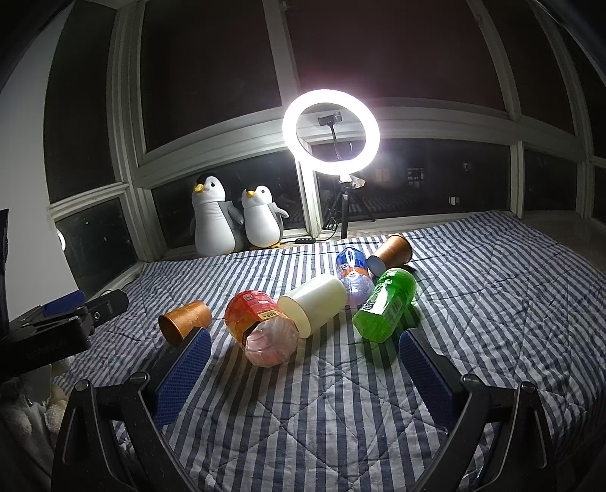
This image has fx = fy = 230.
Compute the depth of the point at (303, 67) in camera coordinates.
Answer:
That's 58.5cm.
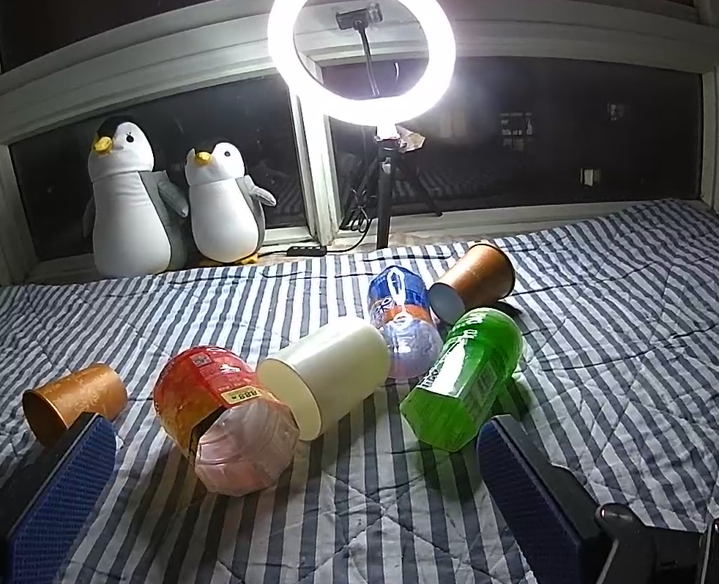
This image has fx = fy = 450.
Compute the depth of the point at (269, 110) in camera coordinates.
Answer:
That's 75.5cm.
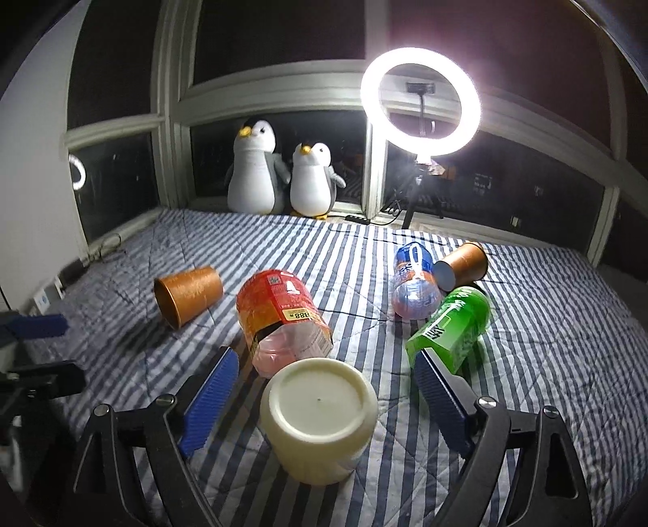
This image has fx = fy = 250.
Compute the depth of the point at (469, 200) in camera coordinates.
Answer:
That's 63.6cm.
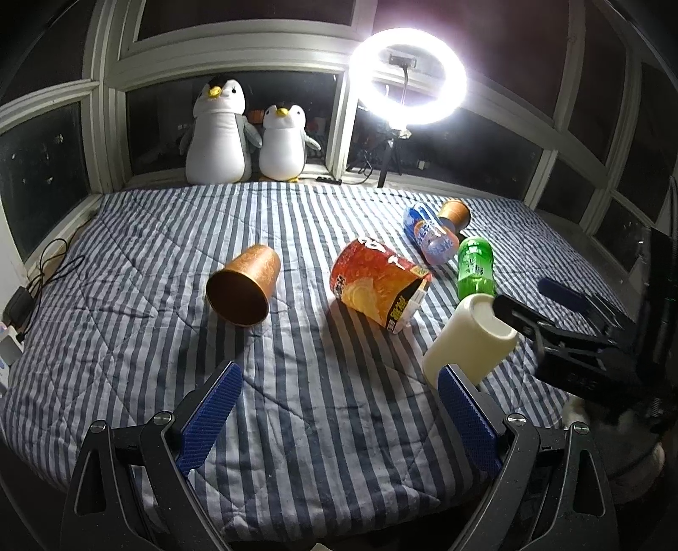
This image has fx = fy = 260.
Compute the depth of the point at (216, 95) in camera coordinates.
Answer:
That's 41.9cm.
